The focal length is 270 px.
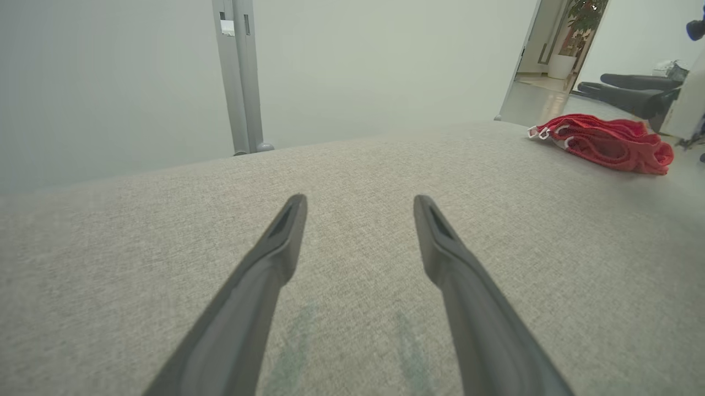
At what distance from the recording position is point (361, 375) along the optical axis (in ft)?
0.363

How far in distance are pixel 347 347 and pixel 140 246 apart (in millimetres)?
138

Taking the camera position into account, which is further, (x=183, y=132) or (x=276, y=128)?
(x=276, y=128)

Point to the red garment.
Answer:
(606, 144)

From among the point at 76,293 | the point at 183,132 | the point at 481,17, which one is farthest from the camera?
the point at 481,17

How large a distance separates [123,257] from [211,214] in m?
0.056

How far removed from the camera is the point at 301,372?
4.30 inches

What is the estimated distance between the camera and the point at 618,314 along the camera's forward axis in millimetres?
150

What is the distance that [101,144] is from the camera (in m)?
0.461

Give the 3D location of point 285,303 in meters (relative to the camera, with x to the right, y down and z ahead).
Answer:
(-0.034, 0.058, 0.135)

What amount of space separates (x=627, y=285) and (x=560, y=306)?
0.066m

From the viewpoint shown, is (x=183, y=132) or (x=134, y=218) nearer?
(x=134, y=218)

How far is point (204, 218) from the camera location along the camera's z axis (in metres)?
0.188

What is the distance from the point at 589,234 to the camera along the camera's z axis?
0.213m

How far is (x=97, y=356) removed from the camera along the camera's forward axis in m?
0.106

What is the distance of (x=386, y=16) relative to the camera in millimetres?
652

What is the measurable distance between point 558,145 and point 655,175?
129mm

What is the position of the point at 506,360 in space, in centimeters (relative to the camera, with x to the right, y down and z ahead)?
(3.1, 3.5, 5.3)
